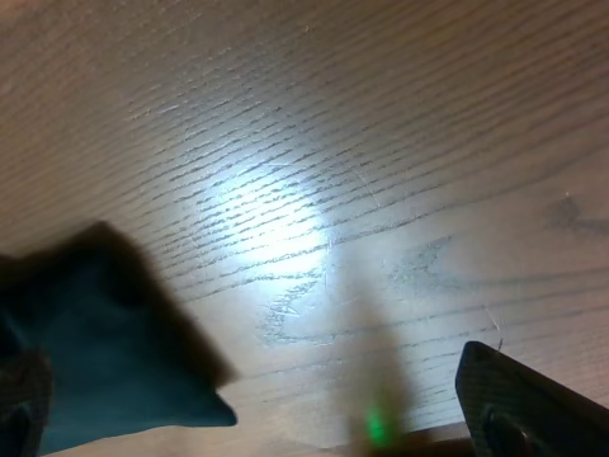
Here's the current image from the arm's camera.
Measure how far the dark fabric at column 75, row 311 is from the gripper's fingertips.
I estimate 0.162 metres.

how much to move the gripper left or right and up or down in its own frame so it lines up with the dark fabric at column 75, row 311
Move the gripper 0.097 metres to the left and 0.065 metres down.

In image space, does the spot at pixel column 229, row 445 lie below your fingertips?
Yes.

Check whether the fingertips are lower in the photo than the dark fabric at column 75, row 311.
Yes.

